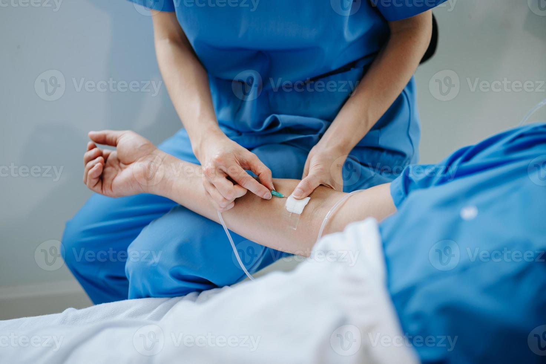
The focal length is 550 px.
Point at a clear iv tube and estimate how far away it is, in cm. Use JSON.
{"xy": [234, 247], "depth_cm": 75.1}
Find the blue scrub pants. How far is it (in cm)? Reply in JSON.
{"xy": [182, 233], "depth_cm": 77.1}
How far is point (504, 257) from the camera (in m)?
0.445
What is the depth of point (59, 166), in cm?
104.3
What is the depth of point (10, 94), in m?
0.970
